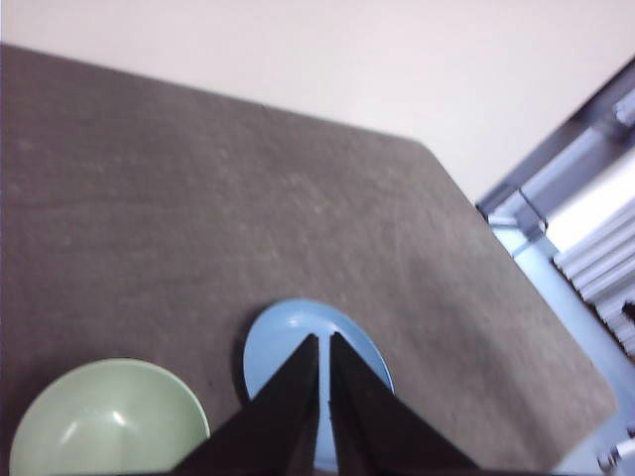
Give the depth of pixel (67, 309) relative to the camera. Roughly is fine.
43cm

Judging from the image, how far is the plate at (274, 342) from pixel (67, 309)? Roughly is fine.
22cm

In the actual world, pixel (20, 373) is how far from pixel (32, 147)? Roughly is fine.
28cm

Estimate how far pixel (129, 401) lies from pixel (563, 365) in the physical scene. Roughly is fine.
81cm

How far away does pixel (472, 79) sit from the point where this was shot? Roughly is fine.
113cm

For pixel (563, 365) and the plate at (274, 342), whose distance to the camera is larger?
Pixel (563, 365)

At what distance from the camera does pixel (20, 373) appear? Roughly is fine.
37cm

What's the camera's distance to pixel (170, 440)? Roughly is fine.
39cm

